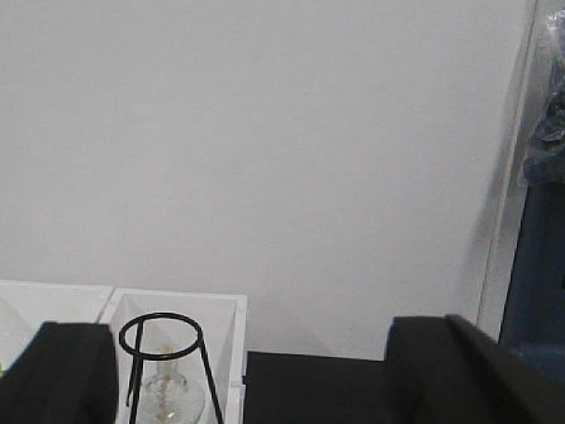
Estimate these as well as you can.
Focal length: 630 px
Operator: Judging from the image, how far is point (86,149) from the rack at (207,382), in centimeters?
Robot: Roughly 30.7 cm in a straight line.
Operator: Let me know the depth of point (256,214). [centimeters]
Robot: Depth: 76.2 cm.
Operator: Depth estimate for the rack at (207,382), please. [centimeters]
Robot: The rack at (207,382) sits about 65.1 cm away.
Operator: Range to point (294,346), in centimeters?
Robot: The depth is 82.6 cm.
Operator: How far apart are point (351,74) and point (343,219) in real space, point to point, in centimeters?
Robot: My estimate is 17.5 cm.
